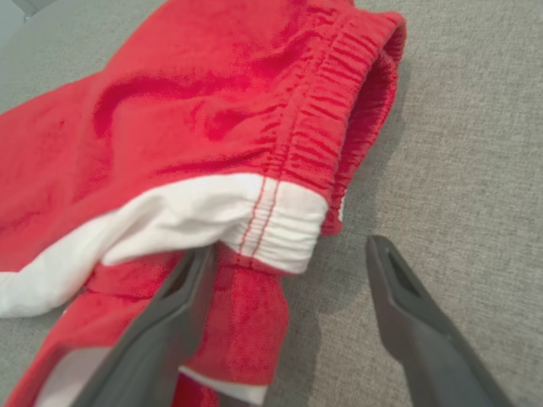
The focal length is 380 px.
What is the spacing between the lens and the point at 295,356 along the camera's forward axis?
0.134 meters

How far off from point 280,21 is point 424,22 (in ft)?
0.333

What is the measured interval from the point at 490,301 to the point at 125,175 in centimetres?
12.3

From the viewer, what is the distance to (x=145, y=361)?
0.068 metres

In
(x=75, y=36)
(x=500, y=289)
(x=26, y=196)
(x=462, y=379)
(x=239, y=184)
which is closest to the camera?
(x=462, y=379)

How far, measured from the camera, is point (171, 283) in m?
0.089

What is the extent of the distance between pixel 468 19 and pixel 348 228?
122 millimetres

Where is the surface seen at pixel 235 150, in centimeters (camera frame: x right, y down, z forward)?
(-1.0, -1.4, 10.2)

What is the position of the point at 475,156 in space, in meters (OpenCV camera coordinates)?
(0.078, -0.018, 0.143)

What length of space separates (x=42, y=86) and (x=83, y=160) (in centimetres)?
23.6

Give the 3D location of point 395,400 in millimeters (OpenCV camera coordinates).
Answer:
(39, 63, 116)

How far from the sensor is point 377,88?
0.456 ft

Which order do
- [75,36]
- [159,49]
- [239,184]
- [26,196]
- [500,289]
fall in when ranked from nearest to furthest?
1. [239,184]
2. [500,289]
3. [159,49]
4. [26,196]
5. [75,36]

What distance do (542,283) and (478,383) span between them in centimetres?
7.2

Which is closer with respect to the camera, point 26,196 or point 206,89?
point 206,89

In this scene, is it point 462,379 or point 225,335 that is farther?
point 225,335

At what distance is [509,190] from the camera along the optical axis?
132 mm

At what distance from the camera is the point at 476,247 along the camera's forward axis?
127mm

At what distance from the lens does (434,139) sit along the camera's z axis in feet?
0.503

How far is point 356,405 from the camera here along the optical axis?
0.119 m

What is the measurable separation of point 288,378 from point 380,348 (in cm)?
3.5

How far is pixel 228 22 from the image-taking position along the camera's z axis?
5.42 inches
